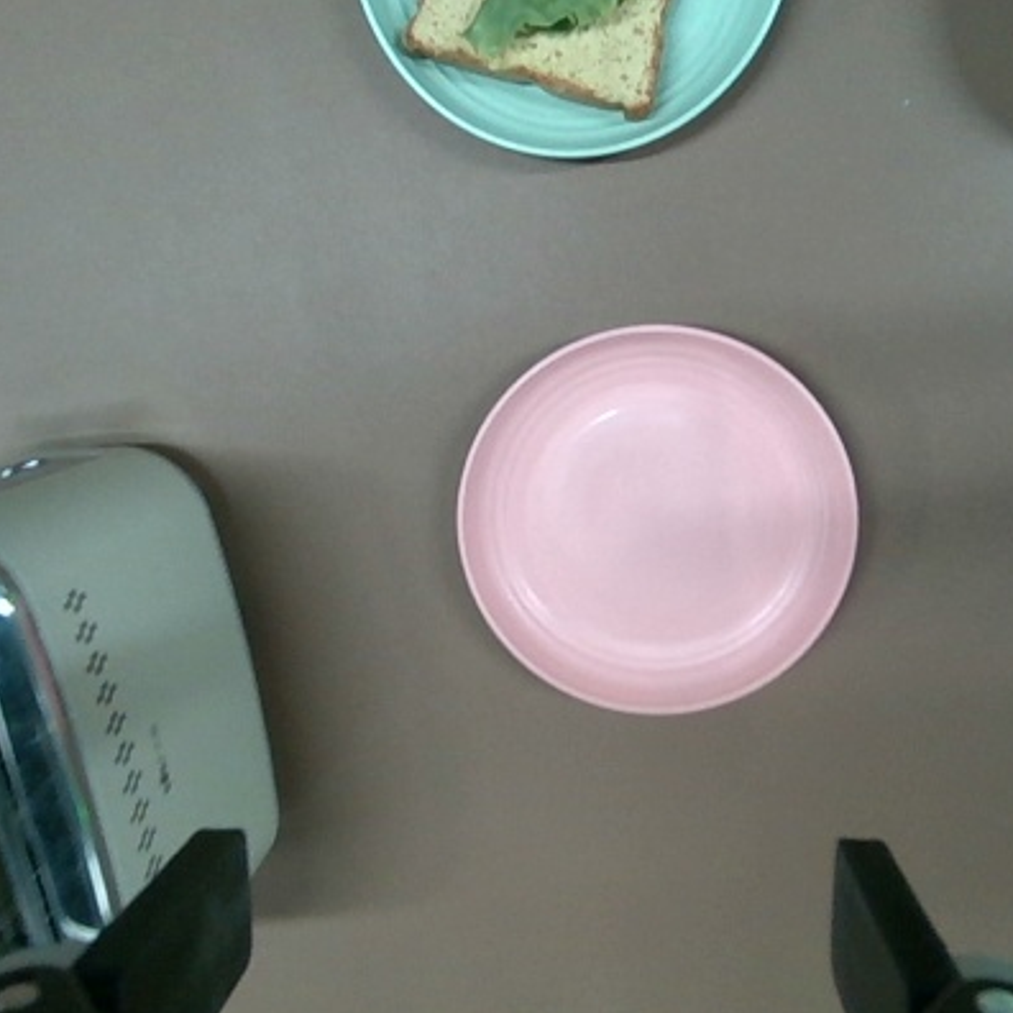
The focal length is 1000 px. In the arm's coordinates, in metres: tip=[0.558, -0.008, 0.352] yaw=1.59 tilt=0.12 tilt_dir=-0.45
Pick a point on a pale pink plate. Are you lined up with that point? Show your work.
Pale pink plate: pixel (661, 520)
Going straight down, the gripper lands at: (624, 503)
Gap right in the image ≈ 0.019 m
Gap up in the image ≈ -0.009 m
Image right, in the arm's axes = (cos(yaw), sin(yaw)) = (cos(1.59), sin(1.59)) = (-0.019, 1.000)
Image up, in the arm's axes = (-sin(yaw), cos(yaw)) = (-1.000, -0.019)
Move = gap right * image right + gap up * image up = 0.019 * (-0.019, 1.000) + (-0.009) * (-1.000, -0.019) = (0.009, 0.019) m
Goal = tip + move = (0.558, -0.008) + (0.009, 0.019) = (0.567, 0.011) m
Distance to move = sqrt(0.009^2 + 0.019^2) = 0.021 m
Lined up (within 0.02 m)? 0.021 >= 0.02, so no
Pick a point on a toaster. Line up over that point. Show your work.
Toaster: pixel (8, 709)
Going straight down, the gripper lands at: (624, 503)
Gap right in the image ≈ -0.222 m
Gap up in the image ≈ -0.043 m
Image right, in the arm's axes = (cos(yaw), sin(yaw)) = (cos(1.59), sin(1.59)) = (-0.019, 1.000)
Image up, in the arm's axes = (-sin(yaw), cos(yaw)) = (-1.000, -0.019)
Move = gap right * image right + gap up * image up = -0.222 * (-0.019, 1.000) + (-0.043) * (-1.000, -0.019) = (0.047, -0.221) m
Goal = tip + move = (0.558, -0.008) + (0.047, -0.221) = (0.605, -0.229) m
Distance to move = sqrt(0.047^2 + (-0.221)^2) = 0.226 m
Already lined up (within 0.02 m)? 0.226 >= 0.02, so no
